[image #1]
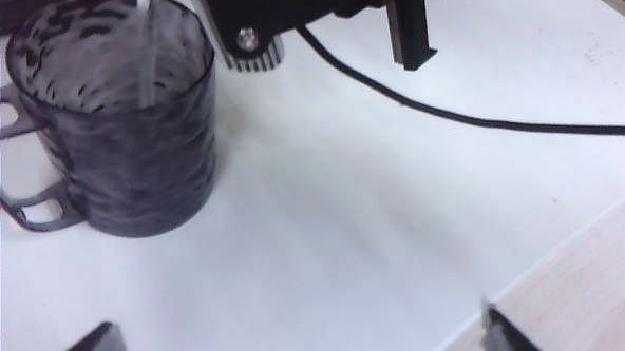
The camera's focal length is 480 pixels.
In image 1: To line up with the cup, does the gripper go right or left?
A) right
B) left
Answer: B
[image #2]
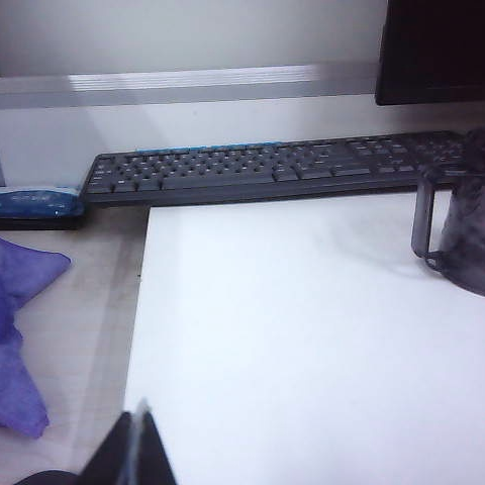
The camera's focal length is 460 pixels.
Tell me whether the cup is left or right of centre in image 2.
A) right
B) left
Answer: A
